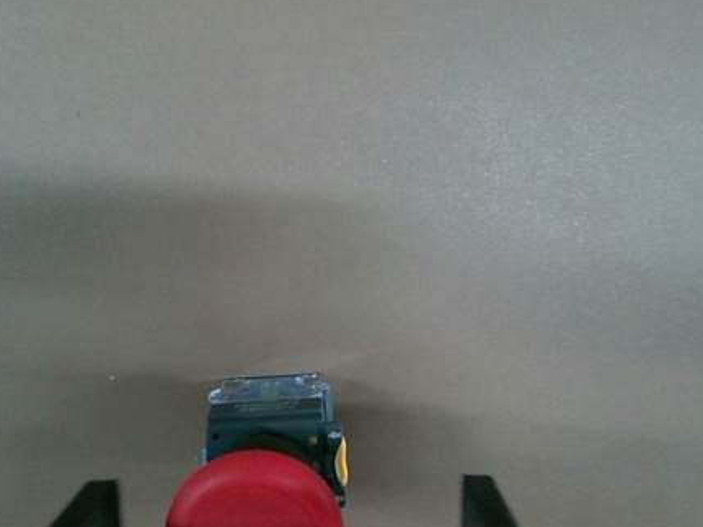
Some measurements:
Give the depth of the point at x=281, y=165 relative to the camera. Report lengths in millimeters.
Answer: 199 millimeters
Guess how far the point at x=436, y=132 is from the lens. Report lengths in millimeters.
Answer: 200 millimeters
Distance, the point at x=199, y=460 to the point at x=222, y=126? Report lengths in millimeters.
Answer: 110 millimeters
If you measured from the camera, would the point at x=199, y=460 or the point at x=488, y=511 be closer?
Answer: the point at x=488, y=511
